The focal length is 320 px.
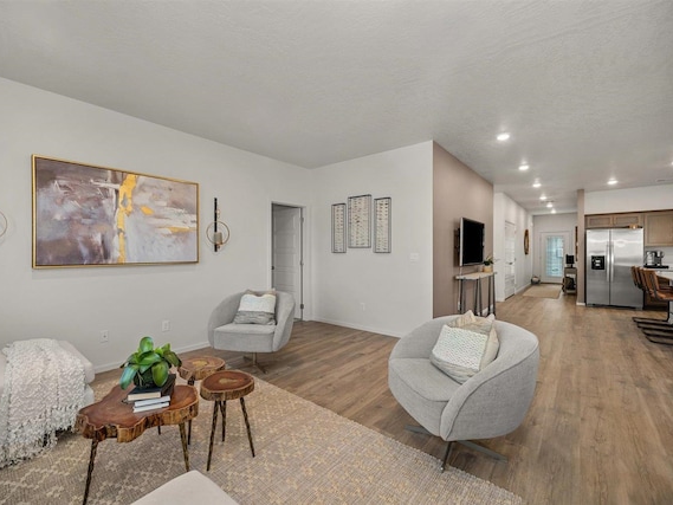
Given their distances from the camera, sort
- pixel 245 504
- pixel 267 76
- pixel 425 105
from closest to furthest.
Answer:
pixel 245 504 → pixel 267 76 → pixel 425 105

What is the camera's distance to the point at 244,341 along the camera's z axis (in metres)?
3.15

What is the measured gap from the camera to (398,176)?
463 cm

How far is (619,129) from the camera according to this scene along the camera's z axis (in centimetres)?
393

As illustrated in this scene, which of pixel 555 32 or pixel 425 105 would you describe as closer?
pixel 555 32

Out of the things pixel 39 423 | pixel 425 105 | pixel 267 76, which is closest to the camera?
pixel 39 423

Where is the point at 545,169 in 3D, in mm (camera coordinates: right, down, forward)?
(3707, -1473, 5778)

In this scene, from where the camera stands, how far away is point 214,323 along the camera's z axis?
10.9 ft

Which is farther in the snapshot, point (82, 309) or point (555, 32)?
point (82, 309)

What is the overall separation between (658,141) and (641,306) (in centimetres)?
428

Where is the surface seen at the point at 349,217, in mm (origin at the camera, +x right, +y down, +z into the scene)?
(200, -581, 5195)

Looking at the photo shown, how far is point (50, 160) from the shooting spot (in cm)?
283

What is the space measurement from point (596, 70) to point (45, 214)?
4917 millimetres

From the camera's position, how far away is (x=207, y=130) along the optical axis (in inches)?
149

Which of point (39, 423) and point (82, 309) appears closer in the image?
point (39, 423)

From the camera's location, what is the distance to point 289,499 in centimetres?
160

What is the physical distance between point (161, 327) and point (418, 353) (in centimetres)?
293

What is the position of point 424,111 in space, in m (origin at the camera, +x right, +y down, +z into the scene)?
(0.92, -1.49, 3.38)

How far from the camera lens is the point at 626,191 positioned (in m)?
7.48

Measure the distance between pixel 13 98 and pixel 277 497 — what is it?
12.4 feet

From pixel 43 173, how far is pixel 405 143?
404 centimetres

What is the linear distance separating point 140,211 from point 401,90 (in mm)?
2994

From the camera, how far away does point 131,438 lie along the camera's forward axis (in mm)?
1422
